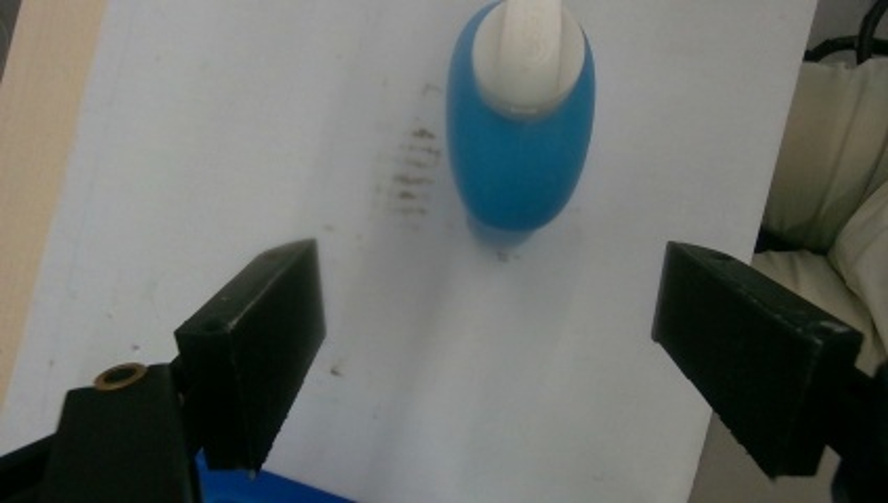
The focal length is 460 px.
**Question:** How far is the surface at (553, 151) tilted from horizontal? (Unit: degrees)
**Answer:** 43

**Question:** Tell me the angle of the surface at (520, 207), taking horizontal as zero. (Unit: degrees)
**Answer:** 52

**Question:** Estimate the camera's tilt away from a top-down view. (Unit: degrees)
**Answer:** 5

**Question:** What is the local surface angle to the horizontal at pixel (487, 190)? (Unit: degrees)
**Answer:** 49

